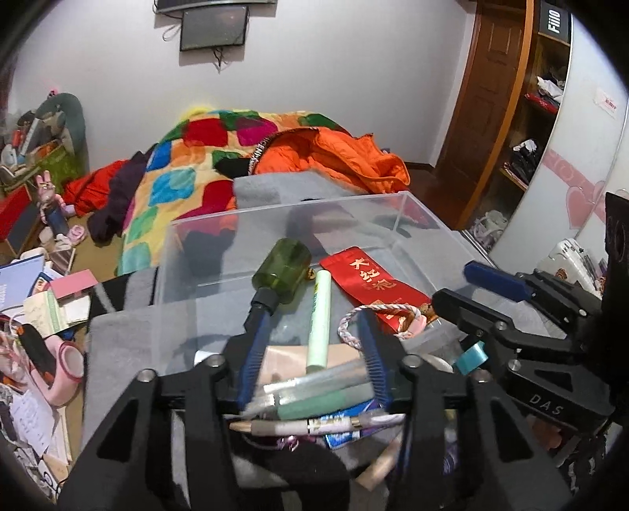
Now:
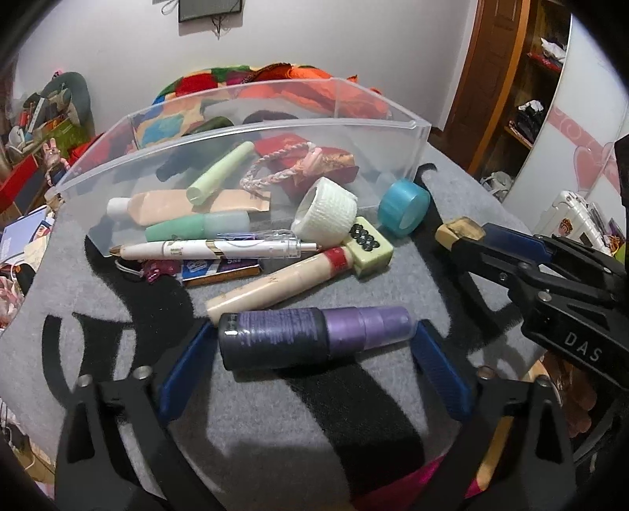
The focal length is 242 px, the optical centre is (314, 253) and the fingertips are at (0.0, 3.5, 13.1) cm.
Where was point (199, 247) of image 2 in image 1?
[344, 425]
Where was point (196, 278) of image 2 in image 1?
[342, 444]
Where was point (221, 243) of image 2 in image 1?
[364, 420]
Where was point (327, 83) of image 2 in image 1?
[395, 199]
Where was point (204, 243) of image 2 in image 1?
[348, 421]
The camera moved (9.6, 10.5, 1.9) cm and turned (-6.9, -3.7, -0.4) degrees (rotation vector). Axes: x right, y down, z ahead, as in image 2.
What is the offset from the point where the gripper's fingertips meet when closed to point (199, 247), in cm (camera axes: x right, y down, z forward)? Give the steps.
Match in image 1: (344, 425)
Lens distortion: too large to triangulate
Estimated depth ~ 12.7 cm
Right of the camera ~ -6.6 cm
Down from the camera ~ -0.3 cm
From the fingertips = (right, down, depth) - fingertips = (-6.6, -0.3, 12.7) - (0.0, 3.5, 13.1) = (-6.6, -3.8, -0.4) cm
Between the fingers? no
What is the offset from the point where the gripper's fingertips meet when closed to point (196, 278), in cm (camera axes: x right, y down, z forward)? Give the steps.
Match in image 1: (342, 444)
Lens distortion: too large to triangulate
Estimated depth ~ 12.7 cm
Right of the camera ~ -6.8 cm
Down from the camera ~ 1.4 cm
From the fingertips = (right, down, depth) - fingertips = (-6.8, 1.4, 12.7) - (0.0, 3.5, 13.1) = (-6.8, -2.1, -0.4) cm
Between the fingers? no
